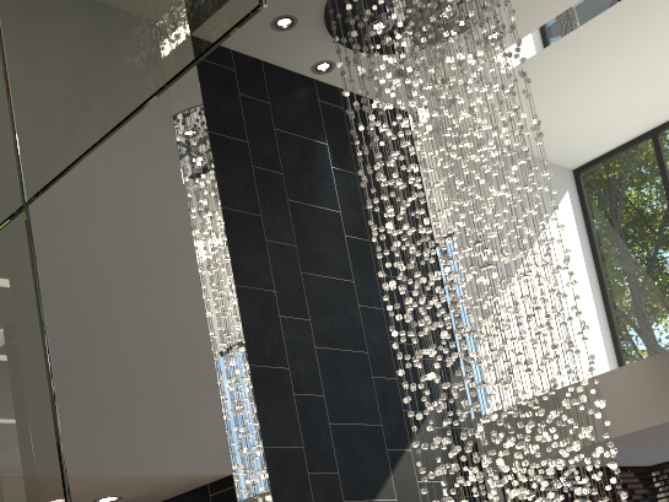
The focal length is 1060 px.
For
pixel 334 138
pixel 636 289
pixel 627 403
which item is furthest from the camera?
pixel 636 289

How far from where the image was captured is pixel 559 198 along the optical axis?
10876mm

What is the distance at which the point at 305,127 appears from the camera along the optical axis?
8347 mm

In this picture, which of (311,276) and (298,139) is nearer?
(311,276)

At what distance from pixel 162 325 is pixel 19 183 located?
5266 mm

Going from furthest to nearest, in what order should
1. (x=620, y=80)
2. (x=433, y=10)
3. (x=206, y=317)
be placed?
1. (x=620, y=80)
2. (x=433, y=10)
3. (x=206, y=317)

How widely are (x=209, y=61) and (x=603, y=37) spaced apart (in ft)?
10.6

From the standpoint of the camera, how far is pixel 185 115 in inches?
293

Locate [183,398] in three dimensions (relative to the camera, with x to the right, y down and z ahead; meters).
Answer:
(-0.93, 0.89, 6.43)

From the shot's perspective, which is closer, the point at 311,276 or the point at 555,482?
the point at 555,482

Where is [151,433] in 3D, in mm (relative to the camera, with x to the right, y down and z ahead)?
(-1080, 1064, 6148)

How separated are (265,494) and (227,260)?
5.24 ft

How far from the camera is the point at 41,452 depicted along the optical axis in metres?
1.25

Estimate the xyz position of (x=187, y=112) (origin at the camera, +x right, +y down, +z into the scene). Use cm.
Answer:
(-100, -91, 747)

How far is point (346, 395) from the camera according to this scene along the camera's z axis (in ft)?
24.6

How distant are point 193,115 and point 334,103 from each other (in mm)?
1573

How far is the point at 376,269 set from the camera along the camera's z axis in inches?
327

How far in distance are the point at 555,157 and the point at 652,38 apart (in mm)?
1976

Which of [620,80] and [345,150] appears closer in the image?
[345,150]

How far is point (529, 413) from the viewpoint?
7.08m

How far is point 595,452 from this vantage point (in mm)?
6568

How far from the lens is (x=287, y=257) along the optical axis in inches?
301

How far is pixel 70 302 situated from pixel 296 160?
2.53 m
